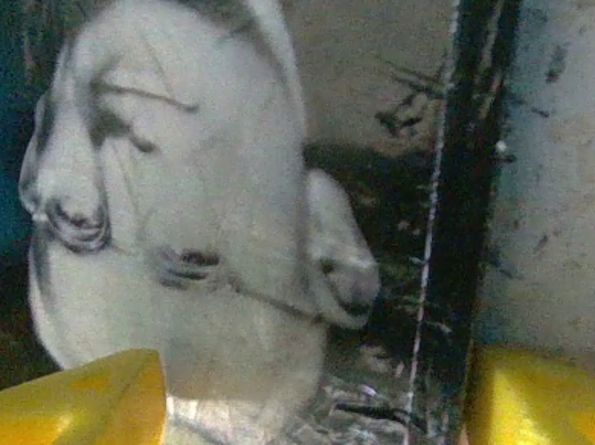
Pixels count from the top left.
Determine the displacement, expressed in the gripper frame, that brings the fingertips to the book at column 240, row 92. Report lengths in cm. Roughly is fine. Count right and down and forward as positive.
-1, -5, +0
